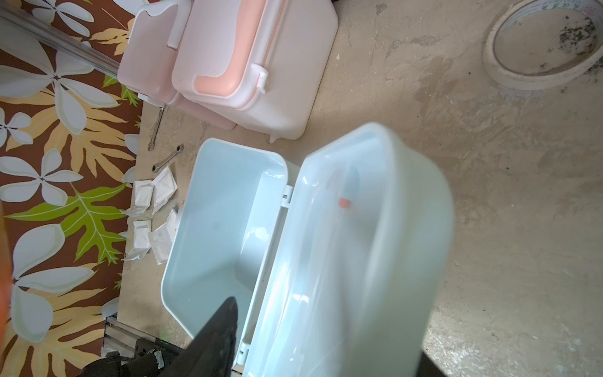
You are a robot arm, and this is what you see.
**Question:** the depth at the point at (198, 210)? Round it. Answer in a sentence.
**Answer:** Seen from the camera, the point at (198, 210) lies at a depth of 30cm.

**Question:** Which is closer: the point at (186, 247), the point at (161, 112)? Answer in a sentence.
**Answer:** From the camera's viewpoint, the closer of the point at (186, 247) and the point at (161, 112) is the point at (186, 247).

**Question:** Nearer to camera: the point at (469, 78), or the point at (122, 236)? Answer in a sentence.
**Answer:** Weighing the point at (469, 78) against the point at (122, 236) for camera distance, the nearer is the point at (469, 78).

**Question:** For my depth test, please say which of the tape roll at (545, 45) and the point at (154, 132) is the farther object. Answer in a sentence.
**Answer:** Of the tape roll at (545, 45) and the point at (154, 132), the one farther from the camera is the point at (154, 132).

